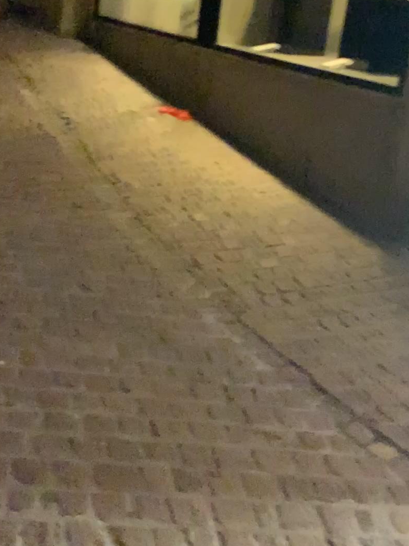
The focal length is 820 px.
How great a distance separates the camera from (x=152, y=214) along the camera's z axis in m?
3.93

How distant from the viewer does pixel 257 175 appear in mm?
4717

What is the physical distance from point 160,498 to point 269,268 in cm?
166

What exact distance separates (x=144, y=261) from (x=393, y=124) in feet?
4.92

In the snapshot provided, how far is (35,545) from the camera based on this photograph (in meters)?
1.83

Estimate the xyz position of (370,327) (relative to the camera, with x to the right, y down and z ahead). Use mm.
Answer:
(648, 212, 3237)

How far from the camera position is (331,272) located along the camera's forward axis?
3.64 meters

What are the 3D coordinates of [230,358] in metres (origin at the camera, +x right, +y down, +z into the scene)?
(0.09, 0.30, 2.86)

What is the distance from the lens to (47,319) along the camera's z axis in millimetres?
2805

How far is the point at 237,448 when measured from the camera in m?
2.38

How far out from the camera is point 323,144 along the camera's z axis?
454cm

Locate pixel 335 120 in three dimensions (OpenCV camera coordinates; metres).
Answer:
(0.70, -0.82, 4.44)

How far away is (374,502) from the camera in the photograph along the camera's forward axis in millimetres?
2290

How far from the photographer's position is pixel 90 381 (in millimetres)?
2516
